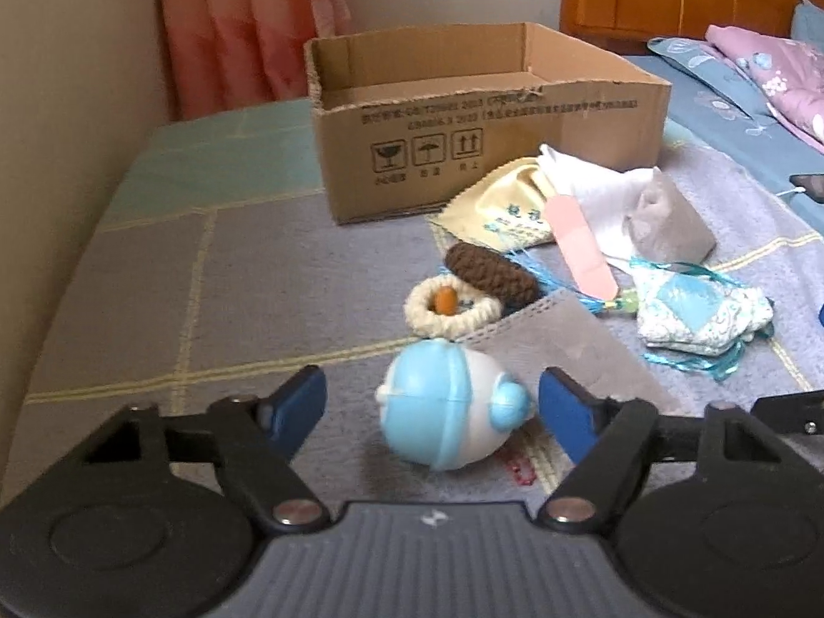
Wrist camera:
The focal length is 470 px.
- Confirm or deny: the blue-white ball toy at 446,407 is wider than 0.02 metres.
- Yes
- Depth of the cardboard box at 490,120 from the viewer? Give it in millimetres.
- 268 millimetres from the camera.
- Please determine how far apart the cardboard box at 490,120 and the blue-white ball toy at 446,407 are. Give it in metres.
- I get 0.185 metres.
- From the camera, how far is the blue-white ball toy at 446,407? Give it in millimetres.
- About 140 millimetres.
